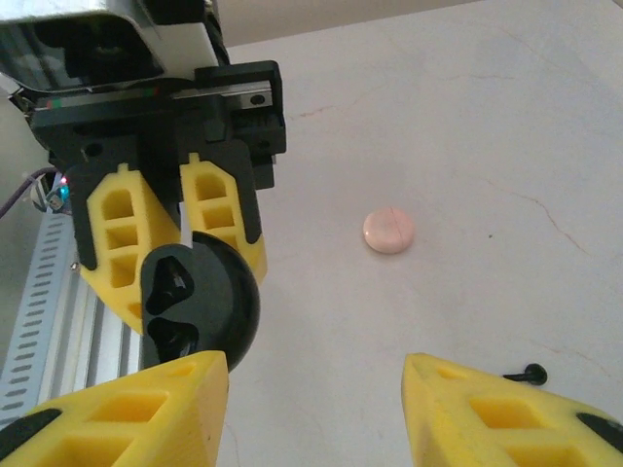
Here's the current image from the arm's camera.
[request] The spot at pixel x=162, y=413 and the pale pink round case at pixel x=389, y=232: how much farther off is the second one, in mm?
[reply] 306 millimetres.
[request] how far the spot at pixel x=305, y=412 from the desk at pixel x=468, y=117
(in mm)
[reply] 390 millimetres.
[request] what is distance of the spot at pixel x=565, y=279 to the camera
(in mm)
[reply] 346 millimetres.
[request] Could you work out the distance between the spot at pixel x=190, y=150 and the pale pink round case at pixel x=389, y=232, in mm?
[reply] 261 millimetres.
